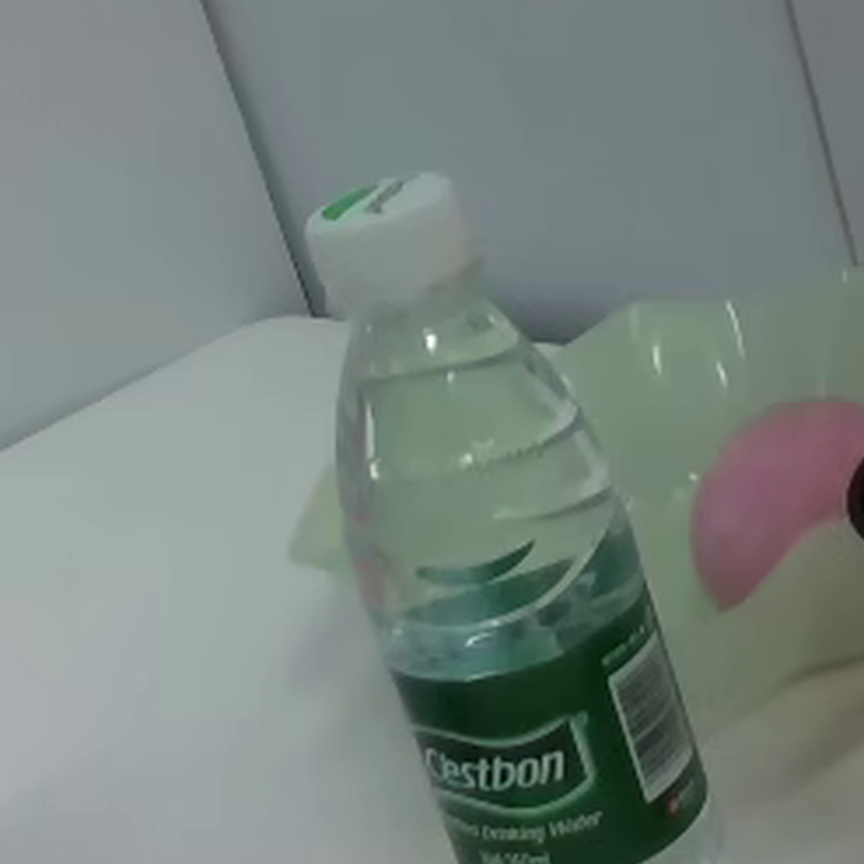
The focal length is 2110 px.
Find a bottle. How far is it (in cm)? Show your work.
Pixel: (487, 526)
Edge pixels: (373, 620), (630, 540)
Span in pixels = √((630 - 373)² + (620 - 540)²) = 269 px
Physical span ≈ 5.7 cm
Distance from the camera = focal length × physical span / span in pixels = 2110 × 5.7 / 269 = 44.7 cm
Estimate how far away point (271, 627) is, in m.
0.69
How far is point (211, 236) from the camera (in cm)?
102.5
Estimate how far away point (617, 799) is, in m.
0.45
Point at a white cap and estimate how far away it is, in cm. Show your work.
Pixel: (386, 243)
Edge pixels: (315, 266), (464, 217)
Span in pixels = √((464 - 315)² + (266 - 217)²) = 157 px
Physical span ≈ 3.2 cm
Distance from the camera = focal length × physical span / span in pixels = 2110 × 3.2 / 157 = 43.0 cm
